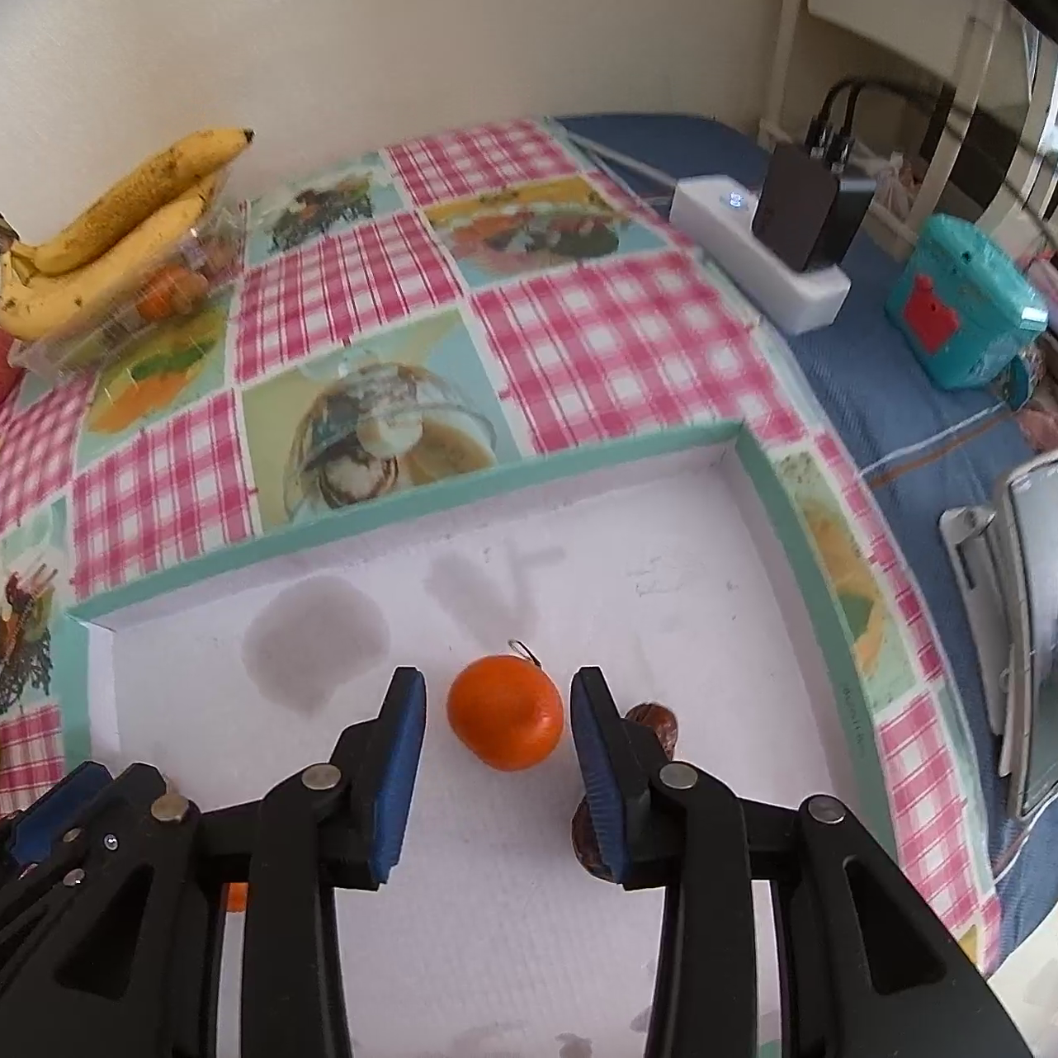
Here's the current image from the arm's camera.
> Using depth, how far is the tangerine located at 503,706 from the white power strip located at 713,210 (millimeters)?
approx. 280 millimeters
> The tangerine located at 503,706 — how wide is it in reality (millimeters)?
approx. 31 millimeters
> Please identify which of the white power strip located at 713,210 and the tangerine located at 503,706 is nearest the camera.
the tangerine
